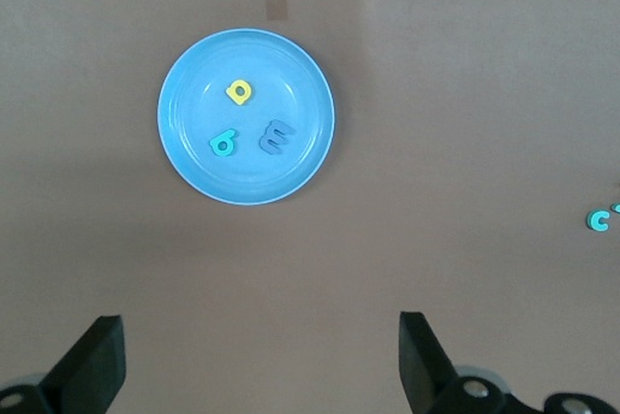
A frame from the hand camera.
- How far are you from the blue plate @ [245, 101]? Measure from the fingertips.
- 39.4 cm.
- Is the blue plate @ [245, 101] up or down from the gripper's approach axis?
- Up.
